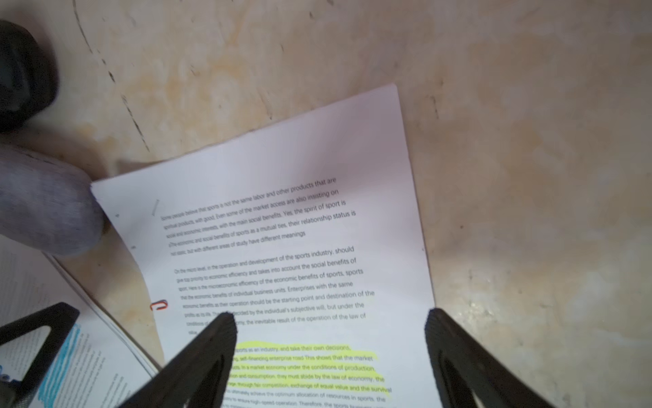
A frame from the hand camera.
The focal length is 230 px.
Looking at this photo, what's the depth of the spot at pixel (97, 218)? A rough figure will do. Approximately 172 mm.
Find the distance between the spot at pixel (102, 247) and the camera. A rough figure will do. Maybe 203 mm.
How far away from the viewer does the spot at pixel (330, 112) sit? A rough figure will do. Roughly 130 mm.
